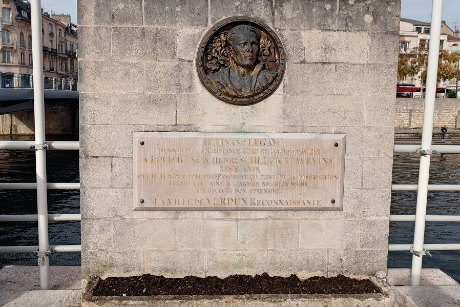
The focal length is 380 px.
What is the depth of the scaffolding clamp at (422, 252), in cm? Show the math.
Endpoints: (409, 250), (432, 255)
True size ≈ 24.2 cm
Size in the image = √((432 - 409)² + (255 - 250)²) = 24 px
Distance = focal length × true size / size in the image = 380 × 24.2 / 24 = 383.2 cm
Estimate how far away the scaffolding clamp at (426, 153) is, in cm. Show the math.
Endpoints: (415, 151), (440, 154)
True size ≈ 24.5 cm
Size in the image = √((440 - 415)² + (154 - 151)²) = 25 px
Distance = focal length × true size / size in the image = 380 × 24.5 / 25 = 372.4 cm
